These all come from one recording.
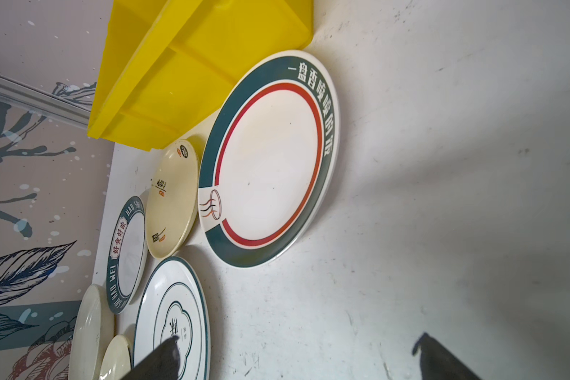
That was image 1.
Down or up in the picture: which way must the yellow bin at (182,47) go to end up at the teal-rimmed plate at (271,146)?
down
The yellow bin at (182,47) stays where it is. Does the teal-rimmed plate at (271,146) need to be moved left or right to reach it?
left
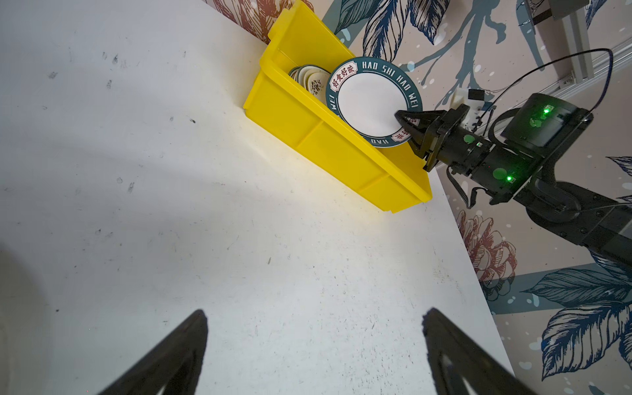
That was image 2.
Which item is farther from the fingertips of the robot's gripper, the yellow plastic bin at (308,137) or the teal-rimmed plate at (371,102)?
teal-rimmed plate
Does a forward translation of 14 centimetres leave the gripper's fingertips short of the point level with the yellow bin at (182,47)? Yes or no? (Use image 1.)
Yes
